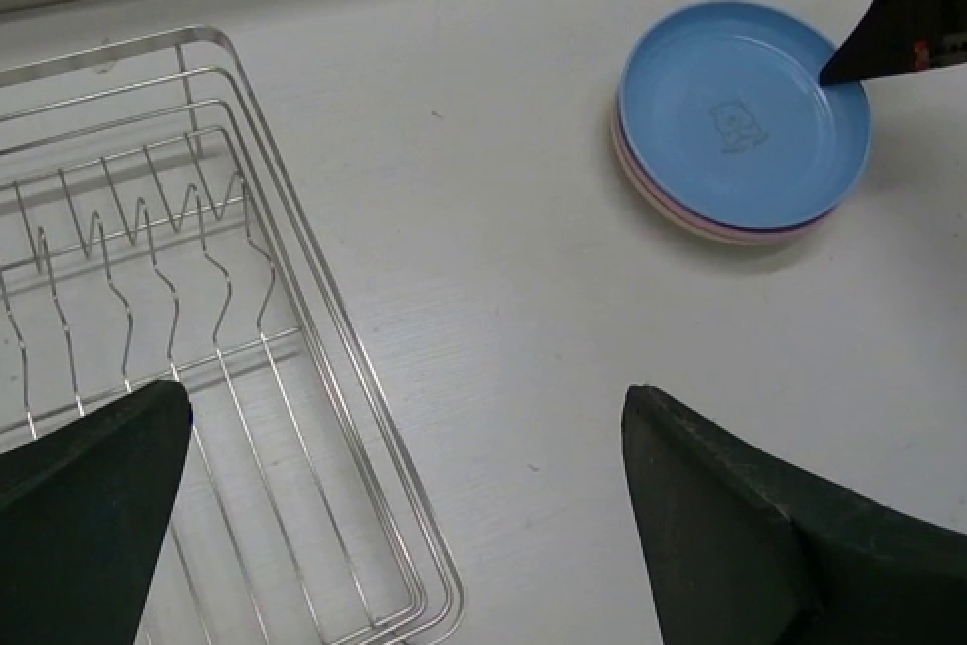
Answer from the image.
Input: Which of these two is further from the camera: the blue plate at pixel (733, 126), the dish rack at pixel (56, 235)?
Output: blue plate
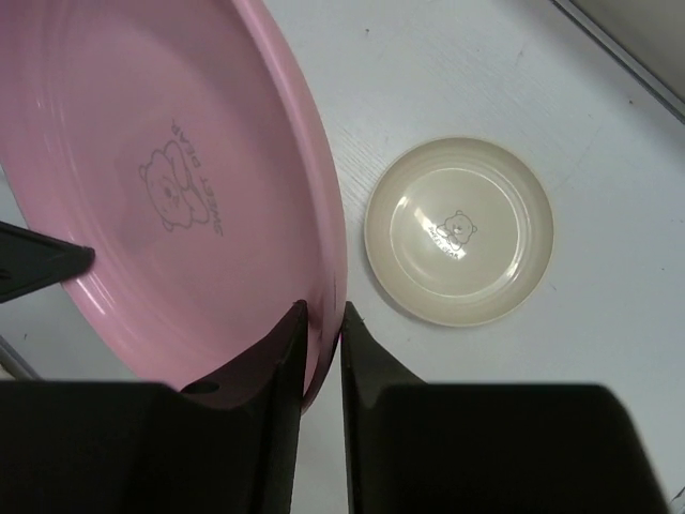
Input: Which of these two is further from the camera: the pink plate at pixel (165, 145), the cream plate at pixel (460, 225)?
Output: cream plate
